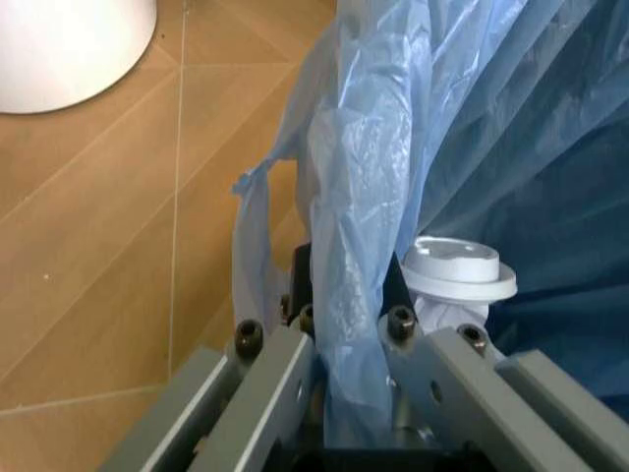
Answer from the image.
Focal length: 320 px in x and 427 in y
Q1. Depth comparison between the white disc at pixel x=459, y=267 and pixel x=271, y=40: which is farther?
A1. Looks like pixel x=271, y=40.

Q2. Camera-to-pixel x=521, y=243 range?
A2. It's about 224 mm away.

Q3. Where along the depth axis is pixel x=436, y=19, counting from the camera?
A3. Its depth is about 109 mm.

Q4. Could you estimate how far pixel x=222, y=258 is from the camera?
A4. Estimated at 445 mm.

